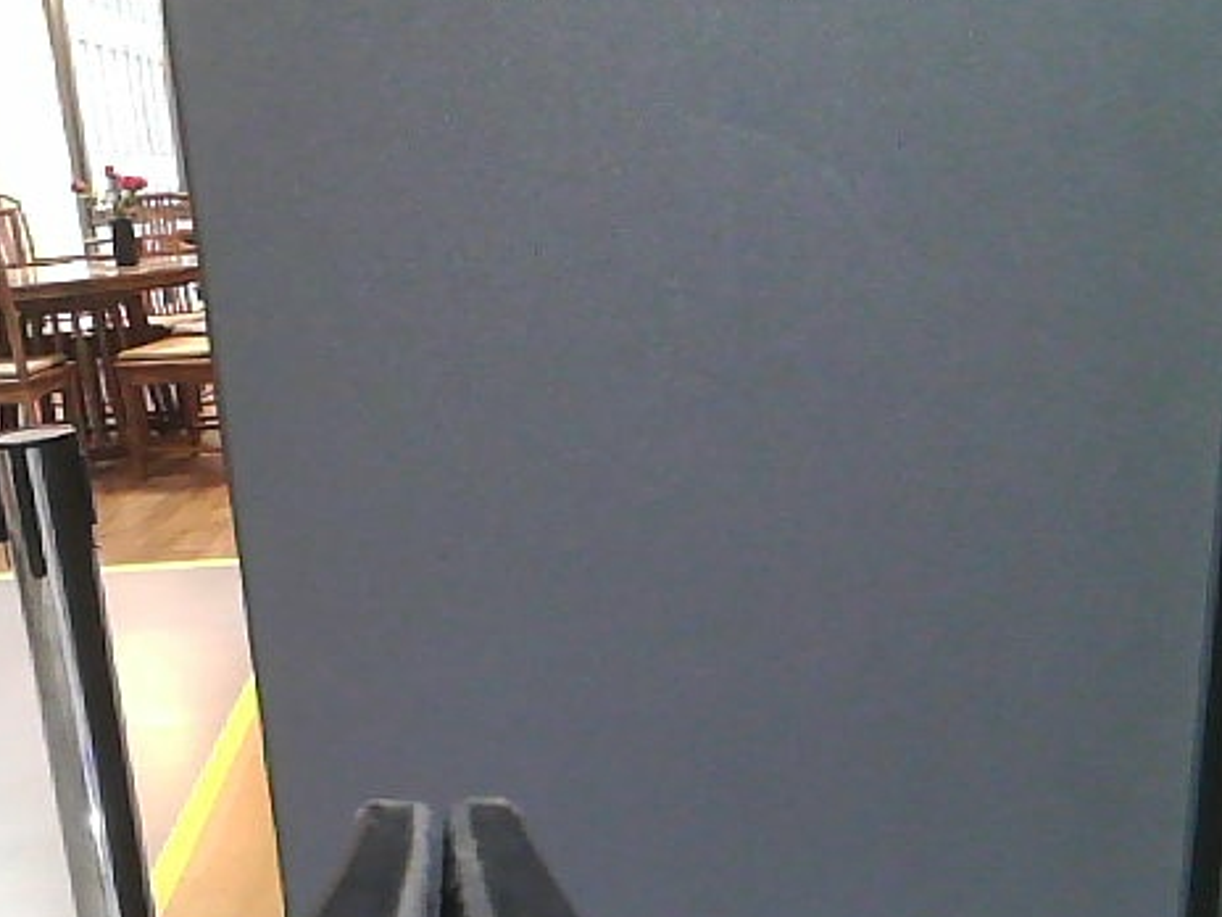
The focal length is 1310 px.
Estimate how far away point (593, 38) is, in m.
0.451
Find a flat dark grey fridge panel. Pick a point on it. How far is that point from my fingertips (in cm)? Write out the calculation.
Where the fingertips would meet: at (439, 893), depth ≈ 12.0 cm
Flat dark grey fridge panel: at (733, 380), depth ≈ 47.5 cm
Forward = object depth − fingertip depth = 47.5 − 12.0 = 35.5 cm
Right of the fingertips ≈ 10.7 cm
Down from the fingertips ≈ -9.7 cm
Distance = √(forward² + right² + down²) = √(35.5² + 10.7² + (-9.7)²) = 38.3 cm
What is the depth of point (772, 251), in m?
0.460
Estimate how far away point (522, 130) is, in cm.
46.2
